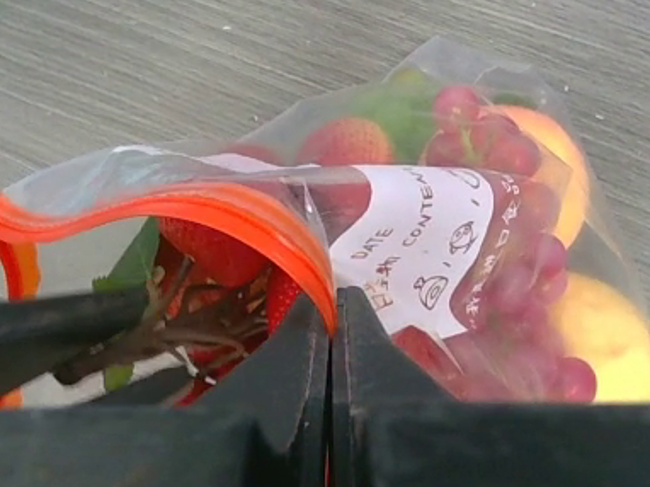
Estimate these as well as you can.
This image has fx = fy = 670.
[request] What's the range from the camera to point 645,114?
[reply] 321 mm, roughly.
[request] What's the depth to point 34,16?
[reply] Point 34,16 sits about 398 mm away.
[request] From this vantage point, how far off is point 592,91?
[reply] Looks like 327 mm.
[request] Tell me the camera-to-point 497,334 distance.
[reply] The depth is 233 mm.
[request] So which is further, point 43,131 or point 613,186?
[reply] It would be point 43,131.
